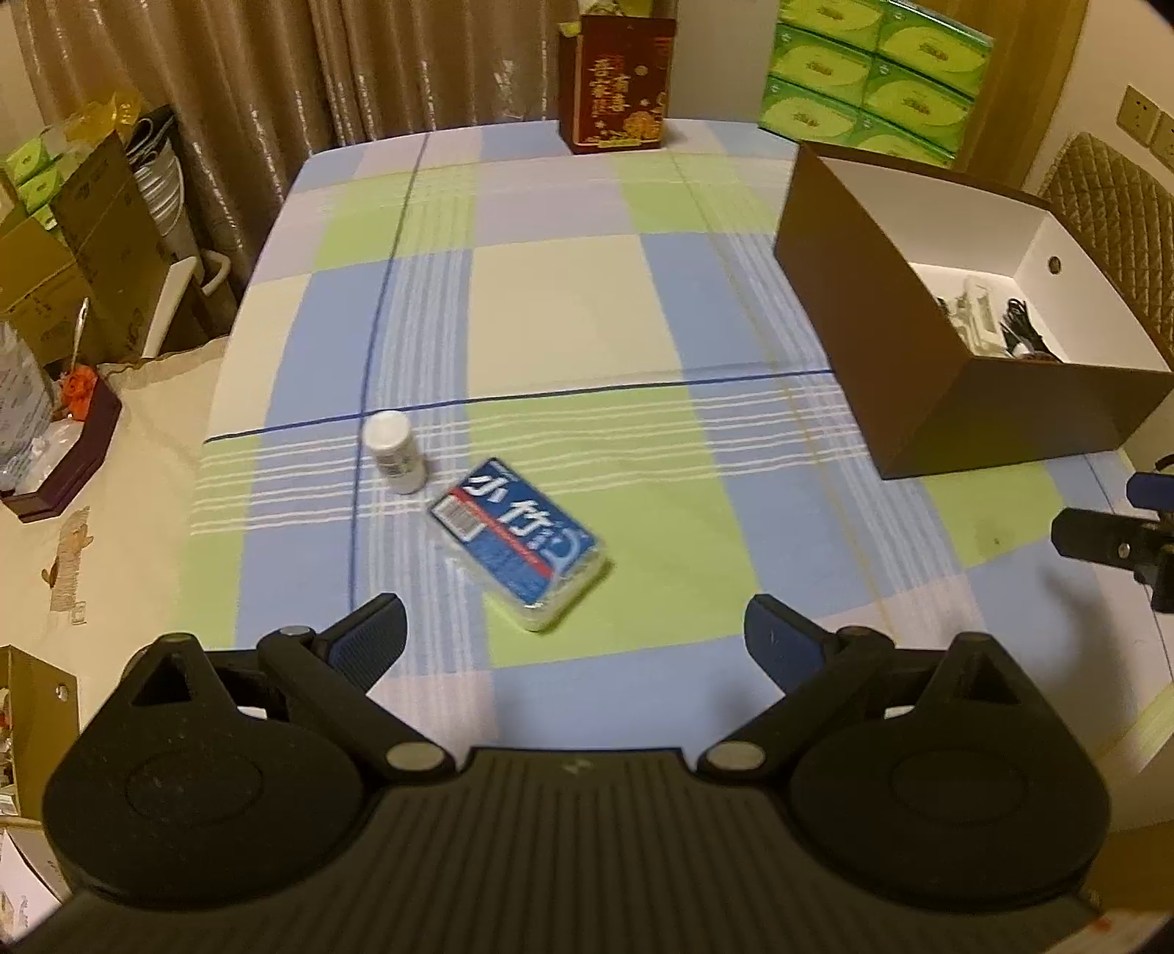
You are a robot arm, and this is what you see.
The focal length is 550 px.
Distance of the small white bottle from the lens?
Roughly 27.4 cm.

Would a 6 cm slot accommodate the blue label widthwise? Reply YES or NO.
YES

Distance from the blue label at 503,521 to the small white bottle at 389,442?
7.4 cm

